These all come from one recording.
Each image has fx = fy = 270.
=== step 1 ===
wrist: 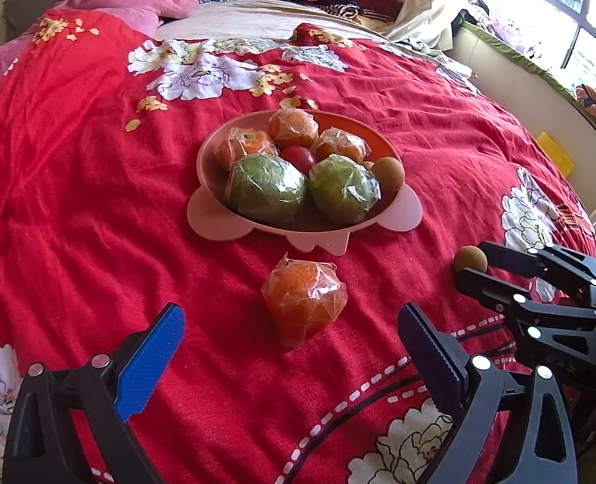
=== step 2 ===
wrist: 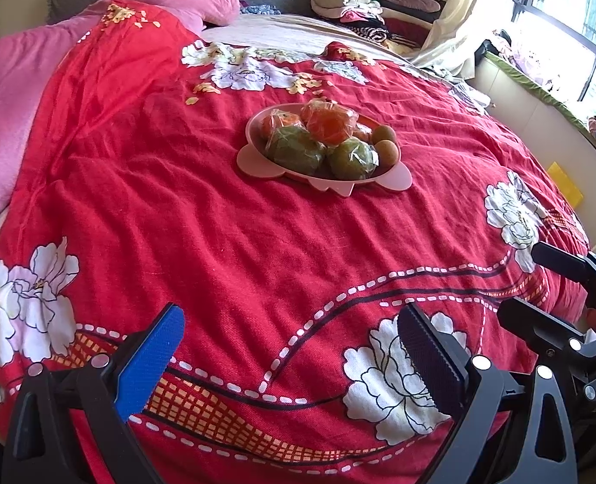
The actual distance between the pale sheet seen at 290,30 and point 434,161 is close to 36 inches.
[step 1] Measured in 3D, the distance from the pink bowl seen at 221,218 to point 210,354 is 3 inches.
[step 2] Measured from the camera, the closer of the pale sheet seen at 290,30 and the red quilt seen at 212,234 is the red quilt.
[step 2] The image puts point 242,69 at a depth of 14 inches.
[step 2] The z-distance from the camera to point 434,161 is 10 inches.
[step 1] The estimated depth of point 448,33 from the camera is 46 inches.
